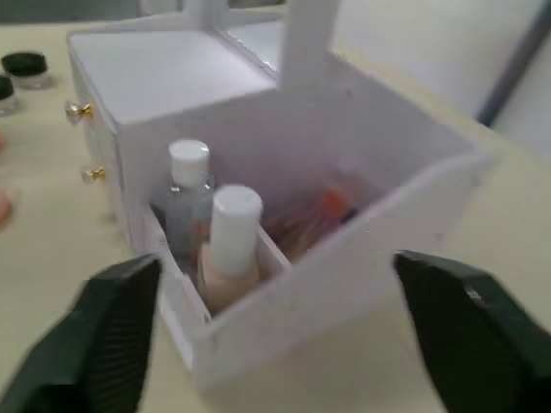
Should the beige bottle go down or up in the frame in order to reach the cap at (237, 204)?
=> up
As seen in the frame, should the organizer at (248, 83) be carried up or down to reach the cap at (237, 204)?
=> down
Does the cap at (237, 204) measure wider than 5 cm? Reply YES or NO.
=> NO
